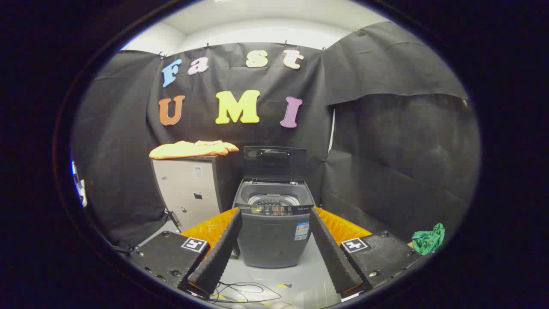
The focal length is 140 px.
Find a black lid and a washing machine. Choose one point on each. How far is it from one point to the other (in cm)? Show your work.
Black lid: at (273, 162), depth ≈ 81.5 cm
Washing machine: at (273, 198), depth ≈ 79.8 cm
Gap across the image ≈ 25.3 cm
Depth gap = 81.5 − 79.8 = 1.7 cm
Straight-line distance = √(gap across the image² + depth gap²) = √(25.3² + 1.7²) = 25.4 cm
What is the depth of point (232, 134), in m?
1.103
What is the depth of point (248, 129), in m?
1.107
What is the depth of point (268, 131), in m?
1.134
